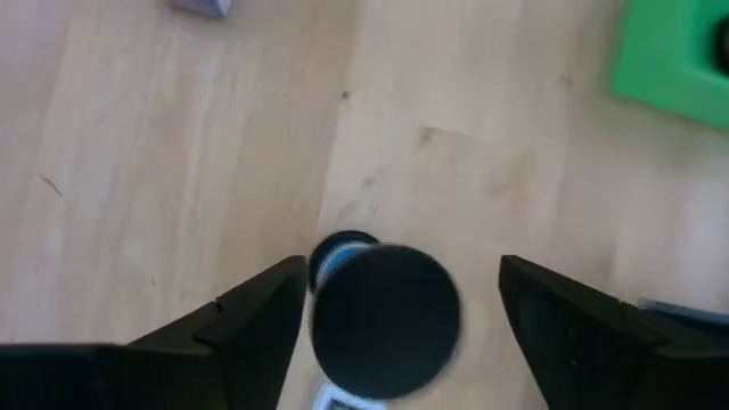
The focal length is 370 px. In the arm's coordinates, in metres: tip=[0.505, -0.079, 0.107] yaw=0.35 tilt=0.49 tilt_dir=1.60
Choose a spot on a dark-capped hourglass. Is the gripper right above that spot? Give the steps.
Dark-capped hourglass: pixel (384, 322)
Spot straight below the gripper: (401, 269)
Error right in the image: about -0.005 m
Error up in the image: about -0.015 m
Image right, in the arm's axes = (cos(yaw), sin(yaw)) = (cos(0.35), sin(0.35)) = (0.939, 0.343)
Image up, in the arm's axes = (-sin(yaw), cos(yaw)) = (-0.343, 0.939)
Move = error right * image right + error up * image up = -0.005 * (0.939, 0.343) + (-0.015) * (-0.343, 0.939) = (0.000, -0.016) m
New position = tip + move = (0.505, -0.079) + (0.000, -0.016) = (0.505, -0.095) m
Distance to move = sqrt(0.000^2 + (-0.016)^2) = 0.016 m
Lined up (within 0.02 m)? 0.016 < 0.02, so yes
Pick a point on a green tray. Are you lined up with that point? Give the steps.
Green tray: pixel (672, 57)
Spot straight below the gripper: (401, 269)
Error right in the image: about 0.159 m
Error up in the image: about 0.106 m
Image right, in the arm's axes = (cos(yaw), sin(yaw)) = (cos(0.35), sin(0.35)) = (0.939, 0.343)
Image up, in the arm's axes = (-sin(yaw), cos(yaw)) = (-0.343, 0.939)
Move = error right * image right + error up * image up = 0.159 * (0.939, 0.343) + 0.106 * (-0.343, 0.939) = (0.113, 0.154) m
New position = tip + move = (0.505, -0.079) + (0.113, 0.154) = (0.618, 0.075) m
Distance to move = sqrt(0.113^2 + 0.154^2) = 0.191 m
Lined up (within 0.02 m)? 0.191 >= 0.02, so no
